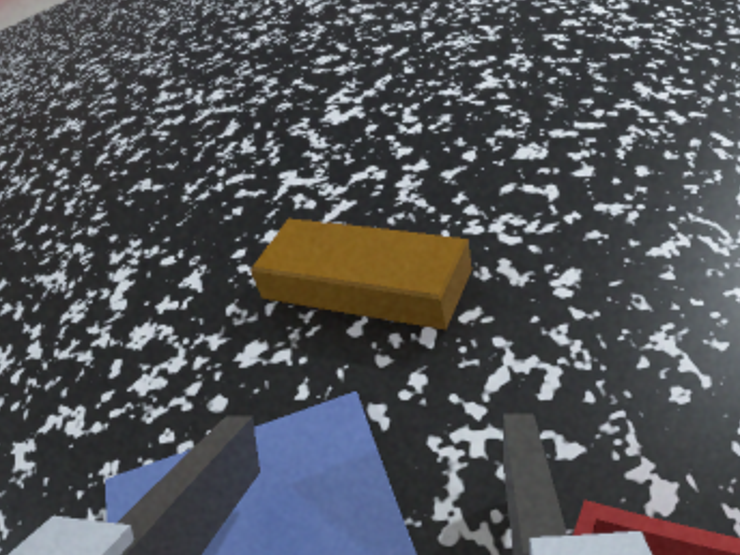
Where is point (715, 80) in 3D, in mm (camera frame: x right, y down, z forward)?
(184, -112, 296)

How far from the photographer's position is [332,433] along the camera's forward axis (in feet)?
0.590

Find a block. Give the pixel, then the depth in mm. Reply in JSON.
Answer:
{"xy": [364, 272], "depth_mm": 208}

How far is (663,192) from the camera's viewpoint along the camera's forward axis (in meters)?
0.234

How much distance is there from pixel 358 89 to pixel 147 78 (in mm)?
195

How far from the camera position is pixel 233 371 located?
210 millimetres

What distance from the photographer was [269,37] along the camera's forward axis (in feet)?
1.474

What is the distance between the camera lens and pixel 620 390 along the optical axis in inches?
6.77

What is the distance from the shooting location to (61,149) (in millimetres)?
389

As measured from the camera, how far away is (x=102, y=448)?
198mm

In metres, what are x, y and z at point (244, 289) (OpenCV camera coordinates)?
(-0.049, 0.004, 0.240)

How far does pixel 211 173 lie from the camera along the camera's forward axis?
31.2 cm
